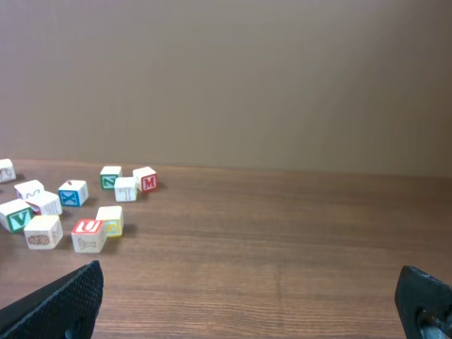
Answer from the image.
With the gripper not moving, is it right or left that the pale wooden cube seen at 43,234 must go in the image to align with it?
right
State which way the green-lettered cube seen at 14,212 must move sideways for it to be horizontally centred in the photo.
right
